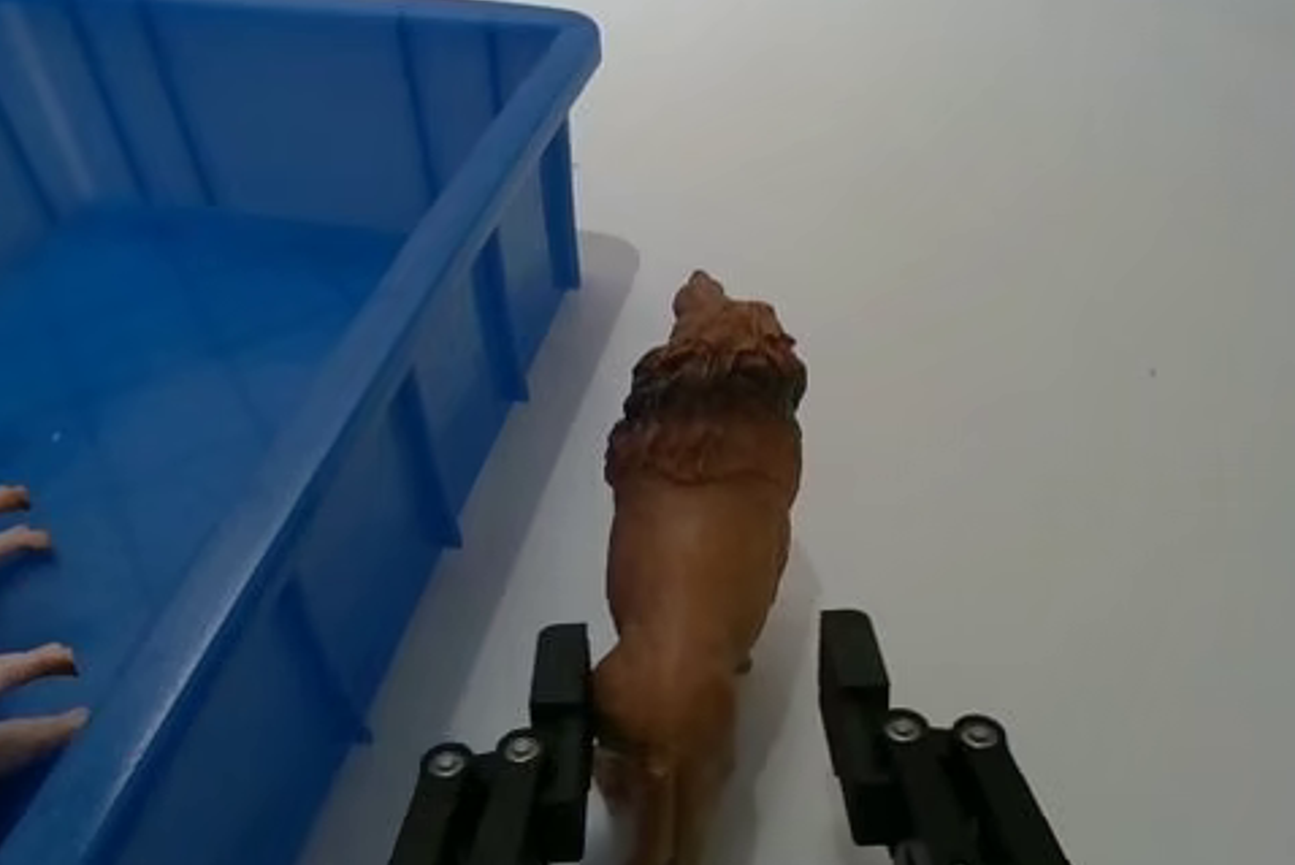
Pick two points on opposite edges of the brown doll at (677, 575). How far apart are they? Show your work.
Physical span ≈ 2.8 cm
Opposite edges: (609, 572), (782, 582)
Apparent span = √((782 − 609)² + (582 − 572)²) = 173 px
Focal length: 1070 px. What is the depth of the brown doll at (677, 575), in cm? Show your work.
Distance = focal length × physical span / apparent span = 1070 × 2.8 / 173 = 17.3 cm
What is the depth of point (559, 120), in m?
0.243
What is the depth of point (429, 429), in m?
0.206
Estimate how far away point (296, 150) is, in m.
0.303
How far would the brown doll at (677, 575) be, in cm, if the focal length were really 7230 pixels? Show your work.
Distance = focal length × physical span / apparent span = 7230 × 2.8 / 173 = 117.0 cm
